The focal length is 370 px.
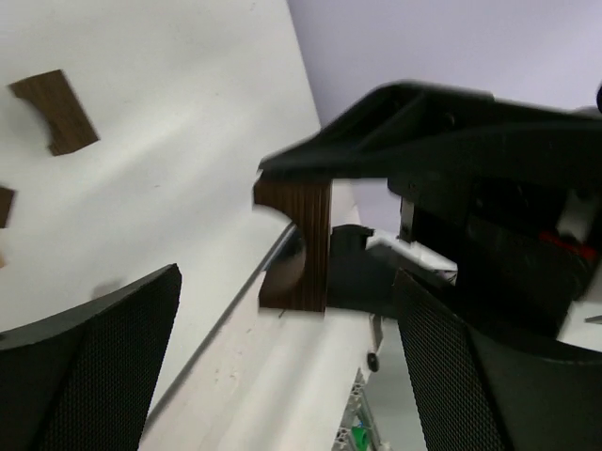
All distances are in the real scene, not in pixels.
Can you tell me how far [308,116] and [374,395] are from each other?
939 mm

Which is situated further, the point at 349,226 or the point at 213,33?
the point at 349,226

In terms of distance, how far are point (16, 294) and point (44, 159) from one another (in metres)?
0.111

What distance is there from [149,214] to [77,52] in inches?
6.41

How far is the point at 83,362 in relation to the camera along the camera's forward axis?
0.083m

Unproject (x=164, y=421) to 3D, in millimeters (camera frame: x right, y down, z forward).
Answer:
(-150, 214, 404)

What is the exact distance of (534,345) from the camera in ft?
0.237

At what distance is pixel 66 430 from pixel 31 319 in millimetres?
272

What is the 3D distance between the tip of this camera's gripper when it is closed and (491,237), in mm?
90

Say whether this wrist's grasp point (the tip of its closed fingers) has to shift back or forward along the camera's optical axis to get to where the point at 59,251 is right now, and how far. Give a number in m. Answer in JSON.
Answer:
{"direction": "forward", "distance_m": 0.163}

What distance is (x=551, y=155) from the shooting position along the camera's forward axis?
0.366 feet

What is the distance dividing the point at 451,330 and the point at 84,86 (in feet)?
1.209

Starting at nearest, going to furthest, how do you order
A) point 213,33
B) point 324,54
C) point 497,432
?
point 497,432 → point 213,33 → point 324,54

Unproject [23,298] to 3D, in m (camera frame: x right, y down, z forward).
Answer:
(-0.219, 0.056, 0.288)

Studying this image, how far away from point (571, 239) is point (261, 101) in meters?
0.514

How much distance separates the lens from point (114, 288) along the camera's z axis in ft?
1.170

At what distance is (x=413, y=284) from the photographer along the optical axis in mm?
121

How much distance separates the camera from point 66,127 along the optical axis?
28.9 cm

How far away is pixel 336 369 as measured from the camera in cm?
83.4

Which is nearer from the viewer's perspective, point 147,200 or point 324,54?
point 147,200

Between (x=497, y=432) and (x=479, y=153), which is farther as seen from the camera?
(x=479, y=153)

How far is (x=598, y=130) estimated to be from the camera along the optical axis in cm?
10.3

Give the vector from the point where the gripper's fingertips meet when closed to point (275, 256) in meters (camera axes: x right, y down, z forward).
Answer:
(-0.035, 0.029, 0.463)

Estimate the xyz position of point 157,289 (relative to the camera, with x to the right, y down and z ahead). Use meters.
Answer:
(-0.048, 0.021, 0.125)

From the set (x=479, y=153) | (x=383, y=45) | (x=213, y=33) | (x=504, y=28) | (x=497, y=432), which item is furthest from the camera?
(x=383, y=45)

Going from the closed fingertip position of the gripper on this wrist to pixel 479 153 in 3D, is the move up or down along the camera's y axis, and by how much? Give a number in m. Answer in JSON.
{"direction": "up", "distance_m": 0.042}

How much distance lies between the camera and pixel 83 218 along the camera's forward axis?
331 mm
